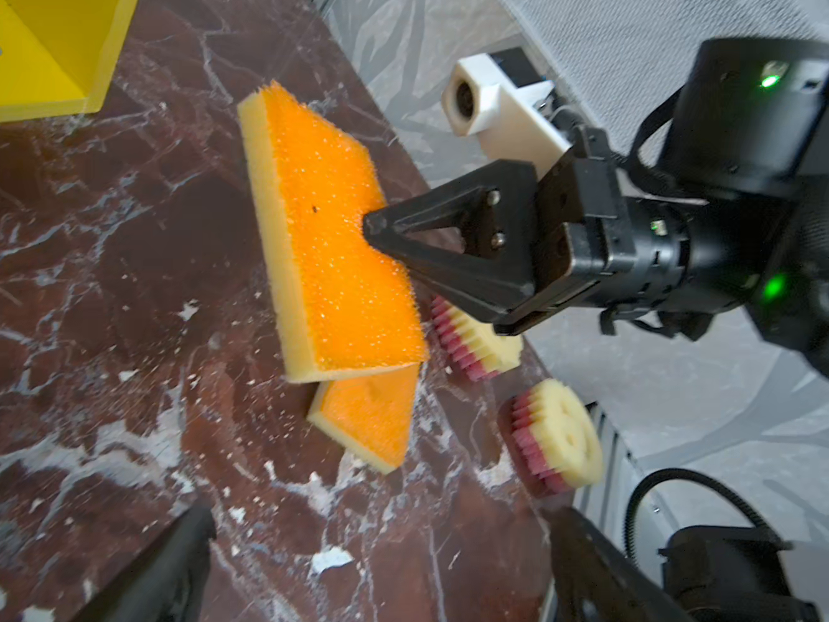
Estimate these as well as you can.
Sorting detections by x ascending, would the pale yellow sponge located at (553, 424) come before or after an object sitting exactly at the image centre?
after
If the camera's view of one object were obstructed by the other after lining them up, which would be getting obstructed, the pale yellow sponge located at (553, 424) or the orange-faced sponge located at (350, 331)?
the pale yellow sponge
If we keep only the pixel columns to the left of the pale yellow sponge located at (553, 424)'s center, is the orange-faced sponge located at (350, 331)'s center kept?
yes
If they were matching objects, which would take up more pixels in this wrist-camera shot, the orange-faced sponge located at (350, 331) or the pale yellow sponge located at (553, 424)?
the orange-faced sponge
